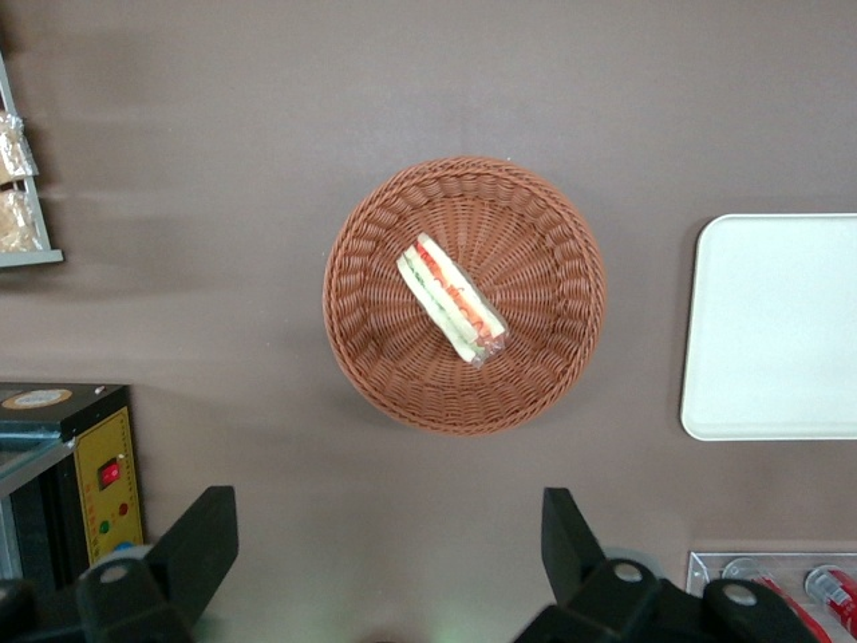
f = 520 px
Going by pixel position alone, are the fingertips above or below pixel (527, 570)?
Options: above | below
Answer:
above
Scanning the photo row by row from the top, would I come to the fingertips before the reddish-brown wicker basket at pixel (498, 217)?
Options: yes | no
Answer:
no
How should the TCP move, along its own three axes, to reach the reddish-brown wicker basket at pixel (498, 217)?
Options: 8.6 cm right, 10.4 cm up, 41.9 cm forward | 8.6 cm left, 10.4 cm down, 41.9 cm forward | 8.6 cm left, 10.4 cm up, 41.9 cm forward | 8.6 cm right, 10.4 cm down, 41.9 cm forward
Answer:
8.6 cm right, 10.4 cm up, 41.9 cm forward
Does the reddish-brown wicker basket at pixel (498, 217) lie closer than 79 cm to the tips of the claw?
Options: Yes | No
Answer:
Yes
